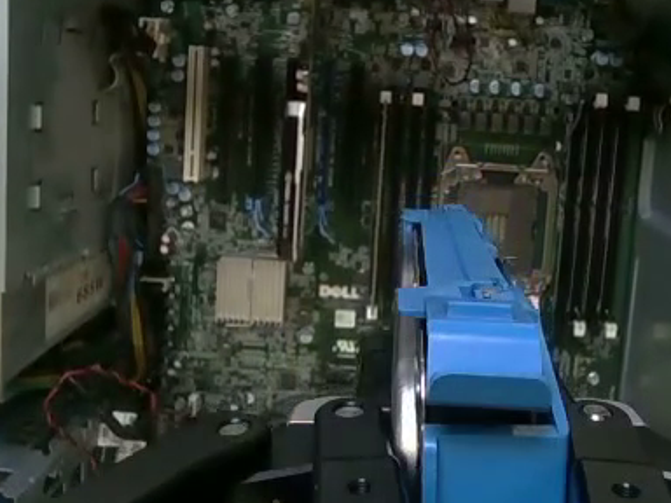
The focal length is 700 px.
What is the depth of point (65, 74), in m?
0.35
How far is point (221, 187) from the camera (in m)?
0.45
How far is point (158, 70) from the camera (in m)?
0.45
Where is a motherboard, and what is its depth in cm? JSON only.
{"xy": [315, 112], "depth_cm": 39.6}
